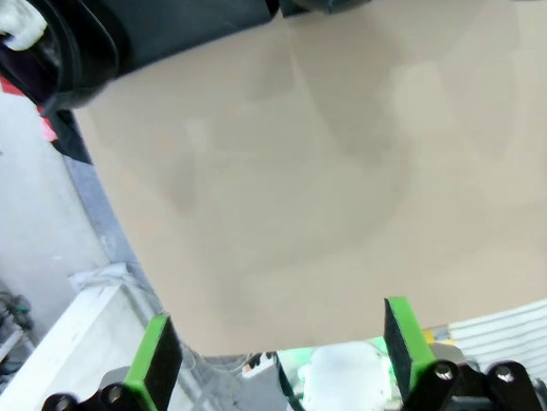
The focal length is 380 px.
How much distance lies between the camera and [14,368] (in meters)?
2.150

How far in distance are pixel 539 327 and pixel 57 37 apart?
0.827 metres

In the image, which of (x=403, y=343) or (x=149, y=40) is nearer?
(x=403, y=343)

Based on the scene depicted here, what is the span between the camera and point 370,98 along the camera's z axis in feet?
1.113

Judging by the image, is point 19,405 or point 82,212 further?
point 82,212

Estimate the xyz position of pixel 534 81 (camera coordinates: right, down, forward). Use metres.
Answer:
(0.259, -0.123, 0.302)

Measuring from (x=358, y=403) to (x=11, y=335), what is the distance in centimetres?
244.0

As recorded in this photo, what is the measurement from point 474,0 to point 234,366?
1.872 m

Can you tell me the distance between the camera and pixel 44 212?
158.7cm

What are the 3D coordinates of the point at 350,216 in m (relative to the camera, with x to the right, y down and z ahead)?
(0.081, 0.012, 0.395)

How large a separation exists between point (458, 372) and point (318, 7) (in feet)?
0.612

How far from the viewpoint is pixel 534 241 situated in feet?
1.231

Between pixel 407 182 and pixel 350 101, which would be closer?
pixel 350 101

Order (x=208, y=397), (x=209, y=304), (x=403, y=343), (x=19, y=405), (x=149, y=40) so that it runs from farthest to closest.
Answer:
(x=208, y=397) > (x=19, y=405) > (x=209, y=304) > (x=149, y=40) > (x=403, y=343)

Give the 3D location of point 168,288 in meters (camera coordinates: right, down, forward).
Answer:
(-0.135, 0.106, 0.473)

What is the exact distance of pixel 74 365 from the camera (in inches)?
49.43

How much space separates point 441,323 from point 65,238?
168.8 cm

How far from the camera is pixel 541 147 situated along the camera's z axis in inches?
12.95

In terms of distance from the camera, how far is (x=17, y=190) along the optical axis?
1.565m

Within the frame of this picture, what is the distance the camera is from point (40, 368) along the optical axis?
119.5cm

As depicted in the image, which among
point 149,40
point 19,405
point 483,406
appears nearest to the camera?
point 483,406

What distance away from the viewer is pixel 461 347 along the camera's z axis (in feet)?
2.051

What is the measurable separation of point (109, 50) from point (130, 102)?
0.385 feet
